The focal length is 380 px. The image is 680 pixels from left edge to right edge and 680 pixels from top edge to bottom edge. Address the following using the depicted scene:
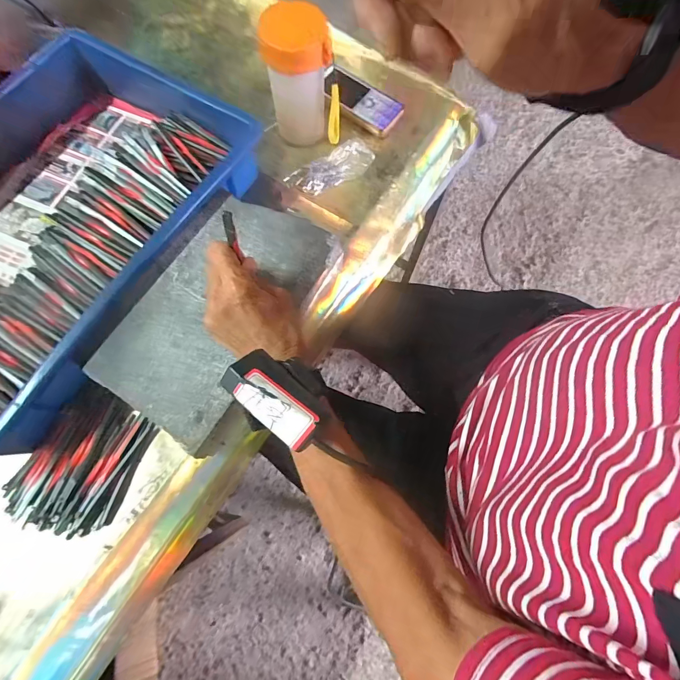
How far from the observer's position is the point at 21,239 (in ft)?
1.44

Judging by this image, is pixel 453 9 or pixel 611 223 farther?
pixel 611 223

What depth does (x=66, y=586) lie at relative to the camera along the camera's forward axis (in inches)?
13.20

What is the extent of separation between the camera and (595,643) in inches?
6.38

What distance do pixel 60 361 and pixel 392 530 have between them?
1.022ft

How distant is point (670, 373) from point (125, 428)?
429 millimetres

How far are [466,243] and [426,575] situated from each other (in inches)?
39.95

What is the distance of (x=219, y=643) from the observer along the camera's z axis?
0.77m

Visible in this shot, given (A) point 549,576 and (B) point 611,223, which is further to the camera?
(B) point 611,223

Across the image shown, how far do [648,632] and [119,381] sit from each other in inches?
15.08

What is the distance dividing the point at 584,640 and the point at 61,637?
0.40 meters

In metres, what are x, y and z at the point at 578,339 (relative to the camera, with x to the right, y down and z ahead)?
(0.165, 0.000, 0.261)

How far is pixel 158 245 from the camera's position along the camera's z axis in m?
0.38

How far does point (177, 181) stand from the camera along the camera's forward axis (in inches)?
16.30

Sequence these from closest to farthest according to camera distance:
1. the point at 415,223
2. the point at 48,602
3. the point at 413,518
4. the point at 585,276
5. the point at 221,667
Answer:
the point at 413,518, the point at 48,602, the point at 415,223, the point at 221,667, the point at 585,276

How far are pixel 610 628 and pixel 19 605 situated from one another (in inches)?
17.47

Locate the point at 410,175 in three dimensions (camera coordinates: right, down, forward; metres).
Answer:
(0.092, -0.216, 0.499)

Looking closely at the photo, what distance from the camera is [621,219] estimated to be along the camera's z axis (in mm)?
1119

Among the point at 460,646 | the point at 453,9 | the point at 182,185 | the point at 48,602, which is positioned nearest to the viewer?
the point at 453,9

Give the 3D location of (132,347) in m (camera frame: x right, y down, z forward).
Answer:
(-0.191, 0.007, 0.349)

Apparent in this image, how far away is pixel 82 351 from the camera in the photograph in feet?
1.13

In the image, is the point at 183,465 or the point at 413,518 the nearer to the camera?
the point at 413,518

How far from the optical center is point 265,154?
490 millimetres
